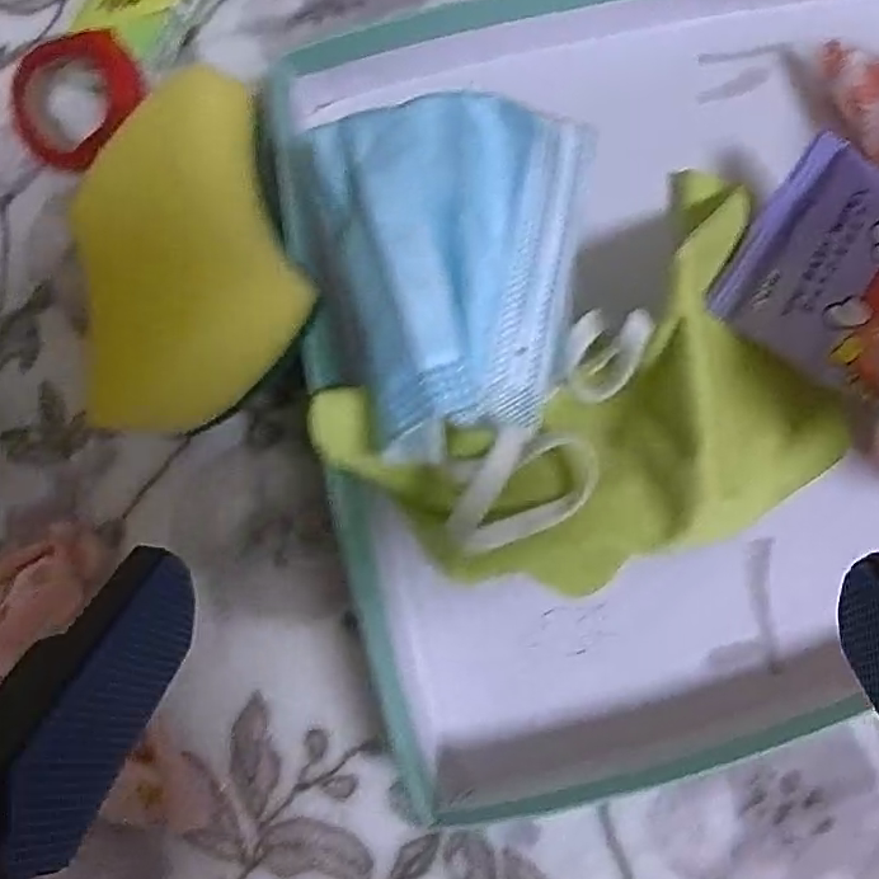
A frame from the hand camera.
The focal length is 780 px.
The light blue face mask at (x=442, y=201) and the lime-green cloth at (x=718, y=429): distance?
I'd say 8.9 centimeters.
